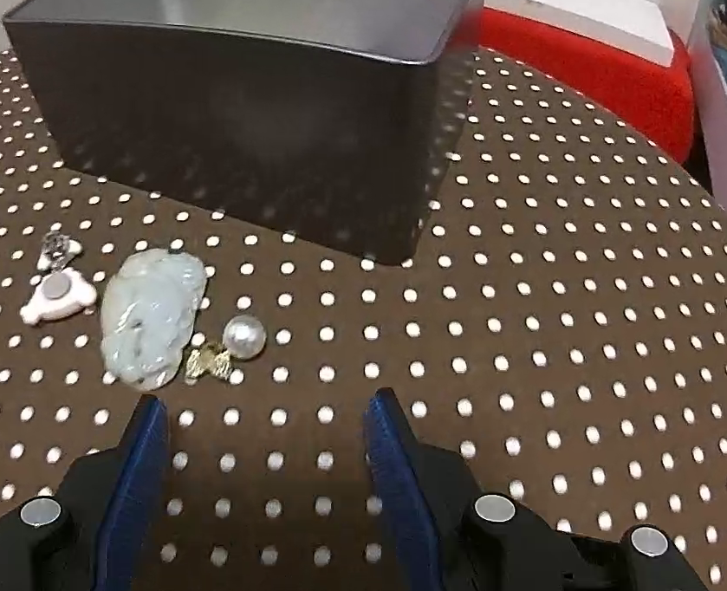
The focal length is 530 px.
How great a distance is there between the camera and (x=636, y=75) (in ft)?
3.233

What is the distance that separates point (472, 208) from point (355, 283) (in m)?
0.051

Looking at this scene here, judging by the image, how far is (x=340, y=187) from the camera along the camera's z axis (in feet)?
0.470

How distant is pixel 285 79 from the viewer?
0.392 feet

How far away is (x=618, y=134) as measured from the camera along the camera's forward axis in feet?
0.684

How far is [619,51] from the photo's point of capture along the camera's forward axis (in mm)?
986

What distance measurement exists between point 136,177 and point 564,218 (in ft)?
0.495

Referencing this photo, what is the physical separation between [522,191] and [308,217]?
8.0 centimetres

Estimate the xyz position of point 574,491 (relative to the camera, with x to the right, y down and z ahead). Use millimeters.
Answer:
(56, 50, 124)

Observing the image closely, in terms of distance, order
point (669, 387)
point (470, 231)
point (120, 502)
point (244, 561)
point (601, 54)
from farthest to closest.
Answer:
point (601, 54) → point (470, 231) → point (669, 387) → point (244, 561) → point (120, 502)

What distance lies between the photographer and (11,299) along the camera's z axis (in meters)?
0.147

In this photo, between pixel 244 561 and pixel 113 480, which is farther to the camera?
pixel 244 561

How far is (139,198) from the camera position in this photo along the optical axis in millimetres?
175

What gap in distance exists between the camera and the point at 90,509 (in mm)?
74

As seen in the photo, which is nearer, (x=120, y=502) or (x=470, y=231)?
(x=120, y=502)

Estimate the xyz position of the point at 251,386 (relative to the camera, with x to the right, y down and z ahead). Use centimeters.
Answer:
(-2.9, 2.4, 13.7)

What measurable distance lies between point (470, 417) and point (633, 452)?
4.9cm

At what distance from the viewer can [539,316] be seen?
15.4 cm

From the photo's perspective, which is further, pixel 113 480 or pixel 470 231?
pixel 470 231

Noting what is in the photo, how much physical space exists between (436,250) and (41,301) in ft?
0.404

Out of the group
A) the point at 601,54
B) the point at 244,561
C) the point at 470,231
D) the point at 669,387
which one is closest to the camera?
the point at 244,561

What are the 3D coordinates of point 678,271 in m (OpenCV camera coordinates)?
(0.114, -0.007, 0.168)

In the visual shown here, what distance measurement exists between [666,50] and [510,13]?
36.3 cm
